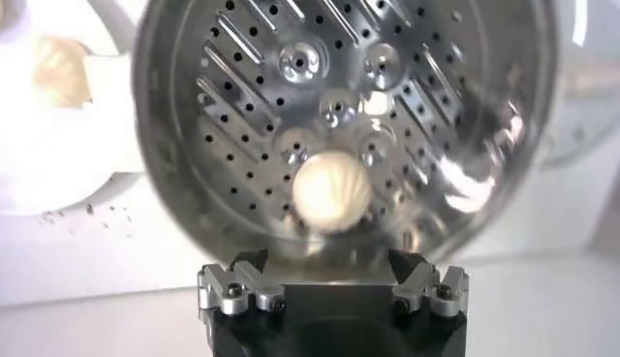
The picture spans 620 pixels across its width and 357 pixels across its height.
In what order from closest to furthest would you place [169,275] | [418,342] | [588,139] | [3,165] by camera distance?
[418,342] → [3,165] → [169,275] → [588,139]

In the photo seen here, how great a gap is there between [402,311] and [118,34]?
1.393 feet

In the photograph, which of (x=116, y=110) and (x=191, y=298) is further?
(x=191, y=298)

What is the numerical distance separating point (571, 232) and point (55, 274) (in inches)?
33.37

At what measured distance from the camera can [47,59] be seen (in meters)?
0.36

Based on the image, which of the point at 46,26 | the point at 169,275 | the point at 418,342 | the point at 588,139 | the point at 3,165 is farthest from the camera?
the point at 588,139

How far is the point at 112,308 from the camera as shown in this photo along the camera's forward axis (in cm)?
50.0

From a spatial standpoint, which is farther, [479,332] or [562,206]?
[562,206]

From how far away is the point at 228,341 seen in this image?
130mm

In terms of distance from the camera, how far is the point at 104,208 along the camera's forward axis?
1.440ft

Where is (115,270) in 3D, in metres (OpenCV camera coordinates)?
(-0.301, 0.137, 0.478)

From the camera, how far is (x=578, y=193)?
0.65 metres

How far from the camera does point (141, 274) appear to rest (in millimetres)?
490

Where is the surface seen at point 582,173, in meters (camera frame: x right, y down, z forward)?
(0.536, -0.013, 0.626)

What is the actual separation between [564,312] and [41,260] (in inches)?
28.75

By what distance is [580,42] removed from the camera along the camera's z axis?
50.3cm

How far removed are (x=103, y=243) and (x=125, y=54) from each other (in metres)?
0.27

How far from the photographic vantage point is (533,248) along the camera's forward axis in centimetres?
54.0

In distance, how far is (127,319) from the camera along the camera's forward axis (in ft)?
1.63

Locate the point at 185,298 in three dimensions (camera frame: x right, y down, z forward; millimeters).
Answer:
(-212, 196, 522)

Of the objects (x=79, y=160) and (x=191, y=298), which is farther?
(x=191, y=298)

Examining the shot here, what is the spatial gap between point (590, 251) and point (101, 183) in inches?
29.61

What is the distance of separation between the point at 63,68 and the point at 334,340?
42.9cm
